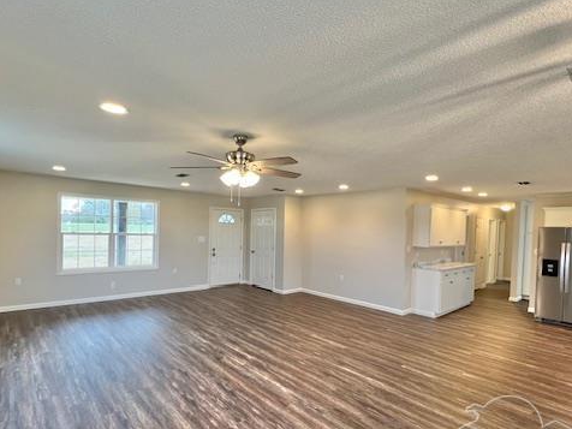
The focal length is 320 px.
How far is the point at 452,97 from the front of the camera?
7.11 ft

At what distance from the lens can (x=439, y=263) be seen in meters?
6.77

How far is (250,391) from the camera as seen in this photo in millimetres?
2995

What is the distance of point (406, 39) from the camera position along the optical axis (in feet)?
5.10

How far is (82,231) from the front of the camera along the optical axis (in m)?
6.40

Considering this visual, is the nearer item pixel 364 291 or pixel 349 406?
pixel 349 406

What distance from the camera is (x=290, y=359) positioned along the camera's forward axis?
12.3ft

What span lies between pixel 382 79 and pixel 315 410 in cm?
263

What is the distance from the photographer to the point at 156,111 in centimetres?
252

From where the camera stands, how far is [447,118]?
2.53 meters

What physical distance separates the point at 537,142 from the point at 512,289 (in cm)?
593

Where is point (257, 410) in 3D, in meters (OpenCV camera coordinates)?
(-0.25, 1.71, 2.67)

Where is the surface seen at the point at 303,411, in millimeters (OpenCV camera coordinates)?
(151, 1719, 2668)

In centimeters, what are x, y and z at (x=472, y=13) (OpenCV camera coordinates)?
(76, -81, 137)

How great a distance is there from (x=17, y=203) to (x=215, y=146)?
463 cm

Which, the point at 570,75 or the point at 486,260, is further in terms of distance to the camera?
the point at 486,260

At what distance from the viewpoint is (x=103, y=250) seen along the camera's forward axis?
6635mm

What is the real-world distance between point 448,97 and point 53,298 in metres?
7.07

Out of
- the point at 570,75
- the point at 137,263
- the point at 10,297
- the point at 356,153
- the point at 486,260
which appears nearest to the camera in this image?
the point at 570,75

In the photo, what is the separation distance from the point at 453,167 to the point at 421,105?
233 cm

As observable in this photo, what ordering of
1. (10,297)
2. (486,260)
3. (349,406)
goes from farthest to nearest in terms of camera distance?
(486,260), (10,297), (349,406)

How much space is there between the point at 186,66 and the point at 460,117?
6.49 feet

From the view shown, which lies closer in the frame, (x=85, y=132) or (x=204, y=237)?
(x=85, y=132)
